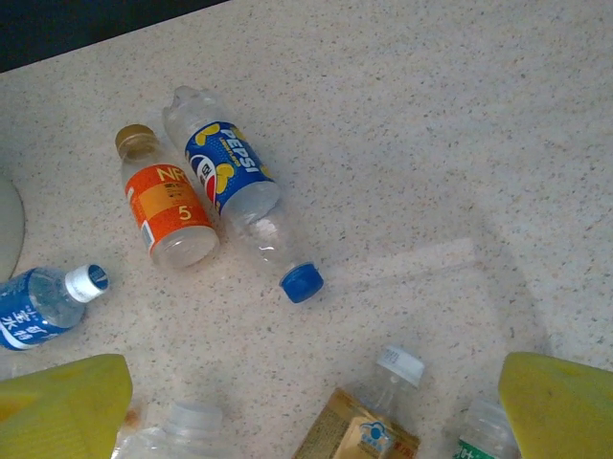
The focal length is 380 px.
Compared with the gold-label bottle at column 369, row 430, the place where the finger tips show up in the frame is higher.
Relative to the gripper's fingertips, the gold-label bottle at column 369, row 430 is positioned 1.4 in to the right, 5.2 in down and 3.1 in forward.
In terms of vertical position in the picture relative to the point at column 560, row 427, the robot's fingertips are further up.
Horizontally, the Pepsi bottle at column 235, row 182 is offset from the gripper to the left.
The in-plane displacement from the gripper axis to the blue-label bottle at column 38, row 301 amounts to 8.9 in to the left and 4.6 in down.
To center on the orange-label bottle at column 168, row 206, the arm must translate left.
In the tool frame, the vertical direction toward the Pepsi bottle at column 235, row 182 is down.
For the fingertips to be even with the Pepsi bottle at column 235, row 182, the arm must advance 8.8 in.
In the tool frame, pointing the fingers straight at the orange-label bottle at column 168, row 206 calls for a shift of 4.7 in to the left and 1.8 in down.
